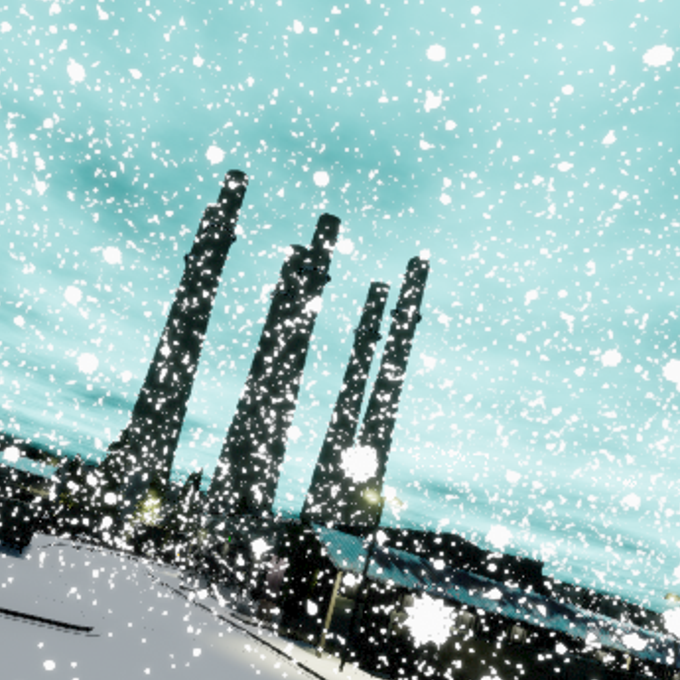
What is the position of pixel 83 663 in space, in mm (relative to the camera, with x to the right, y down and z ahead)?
(-8332, 10663, 18103)

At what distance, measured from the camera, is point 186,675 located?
68.7ft

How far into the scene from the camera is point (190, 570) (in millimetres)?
63651

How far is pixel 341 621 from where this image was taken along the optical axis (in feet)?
138

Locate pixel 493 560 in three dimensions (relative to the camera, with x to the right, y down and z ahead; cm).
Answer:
(1173, 1769, 4876)

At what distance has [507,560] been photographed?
4989cm

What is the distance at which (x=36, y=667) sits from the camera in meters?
16.0

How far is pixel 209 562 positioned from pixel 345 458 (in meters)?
62.2

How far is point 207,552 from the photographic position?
198ft

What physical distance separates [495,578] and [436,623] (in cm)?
5080

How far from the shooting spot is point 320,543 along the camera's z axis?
130ft

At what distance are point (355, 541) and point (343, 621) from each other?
5.88 meters

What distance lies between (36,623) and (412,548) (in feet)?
98.6

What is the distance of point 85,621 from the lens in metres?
23.8

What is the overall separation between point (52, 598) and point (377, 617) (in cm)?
2434

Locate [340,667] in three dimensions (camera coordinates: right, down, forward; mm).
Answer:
(47, 17905, 31755)

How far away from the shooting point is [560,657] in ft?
101
